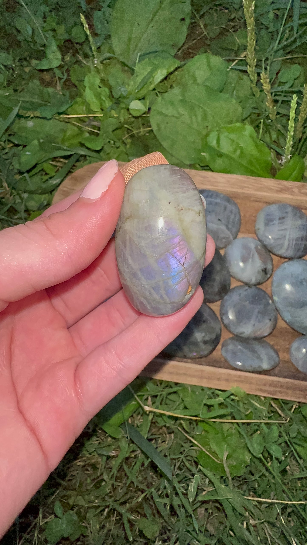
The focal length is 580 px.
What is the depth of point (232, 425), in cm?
40.0
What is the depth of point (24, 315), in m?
0.343
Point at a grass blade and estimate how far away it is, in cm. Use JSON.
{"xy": [148, 449], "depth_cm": 38.5}
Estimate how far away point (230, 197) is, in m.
0.404
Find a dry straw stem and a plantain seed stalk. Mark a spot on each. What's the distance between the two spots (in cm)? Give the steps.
Dry straw stem: at (206, 419), depth ~ 39.7 cm
Plantain seed stalk: at (290, 130), depth ~ 37.5 cm
Difference in the image plane ~ 19.8 cm
Depth difference = 39.7 - 37.5 = 2.2 cm
Total distance = sqrt(difference in the image plane**2 + depth difference**2) = sqrt(19.8**2 + 2.2**2) = 19.9 cm
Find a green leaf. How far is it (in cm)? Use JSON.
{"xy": [190, 120], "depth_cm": 41.9}
